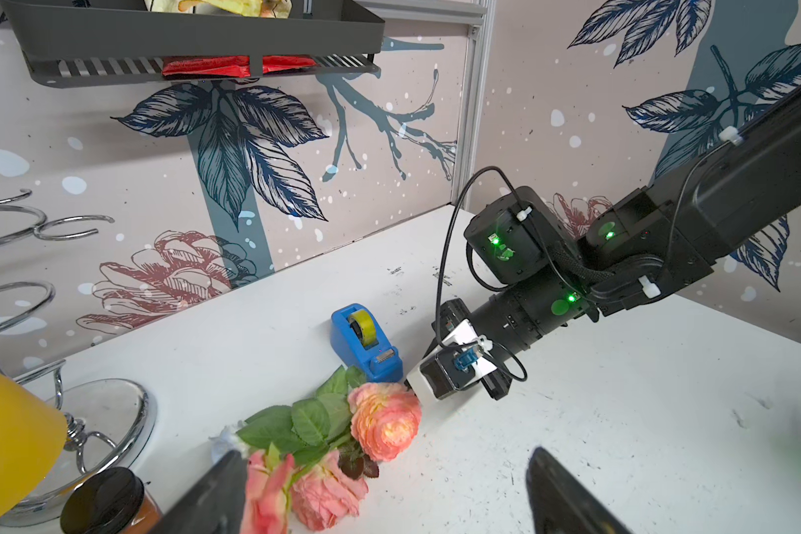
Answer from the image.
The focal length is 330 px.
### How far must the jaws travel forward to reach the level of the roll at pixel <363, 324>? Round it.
12 inches

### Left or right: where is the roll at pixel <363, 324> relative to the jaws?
left

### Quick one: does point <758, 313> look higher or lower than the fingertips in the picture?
higher

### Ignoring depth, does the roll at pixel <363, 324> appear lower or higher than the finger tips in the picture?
higher

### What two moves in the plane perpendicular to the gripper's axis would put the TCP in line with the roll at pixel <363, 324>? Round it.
1 inch left and 7 inches down

